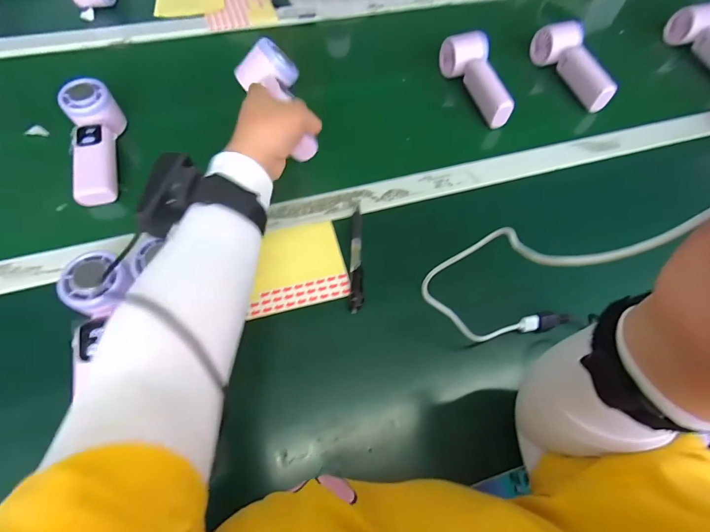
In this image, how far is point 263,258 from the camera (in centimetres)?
40.5

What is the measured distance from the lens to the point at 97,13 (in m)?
0.64

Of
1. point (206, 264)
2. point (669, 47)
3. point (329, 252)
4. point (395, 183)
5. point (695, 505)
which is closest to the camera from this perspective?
point (695, 505)

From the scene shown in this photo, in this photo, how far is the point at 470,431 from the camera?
428 millimetres

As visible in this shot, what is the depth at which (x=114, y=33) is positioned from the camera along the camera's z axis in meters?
0.60

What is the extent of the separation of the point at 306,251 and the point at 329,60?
0.58m

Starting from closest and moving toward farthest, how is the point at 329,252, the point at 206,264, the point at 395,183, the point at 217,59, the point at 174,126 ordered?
the point at 206,264
the point at 329,252
the point at 395,183
the point at 174,126
the point at 217,59

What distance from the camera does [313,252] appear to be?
1.359 feet

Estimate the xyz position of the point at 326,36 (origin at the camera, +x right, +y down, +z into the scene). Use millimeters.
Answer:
(-62, -492, 769)

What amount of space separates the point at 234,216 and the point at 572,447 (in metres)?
0.29

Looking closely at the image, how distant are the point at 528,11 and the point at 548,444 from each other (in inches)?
43.89

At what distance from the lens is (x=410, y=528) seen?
0.699 feet

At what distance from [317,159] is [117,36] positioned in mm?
440

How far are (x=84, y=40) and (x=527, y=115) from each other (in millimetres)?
773

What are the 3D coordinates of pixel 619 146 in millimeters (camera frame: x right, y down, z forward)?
(374, -169, 508)

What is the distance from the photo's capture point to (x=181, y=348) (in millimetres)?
229

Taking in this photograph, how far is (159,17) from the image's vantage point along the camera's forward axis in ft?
2.10

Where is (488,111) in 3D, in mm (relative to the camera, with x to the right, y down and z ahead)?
(192, -222, 515)

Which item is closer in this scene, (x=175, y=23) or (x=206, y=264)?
(x=206, y=264)

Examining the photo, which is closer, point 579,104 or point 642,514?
point 642,514

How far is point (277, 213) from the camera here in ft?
1.41

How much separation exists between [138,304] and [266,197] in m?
0.14
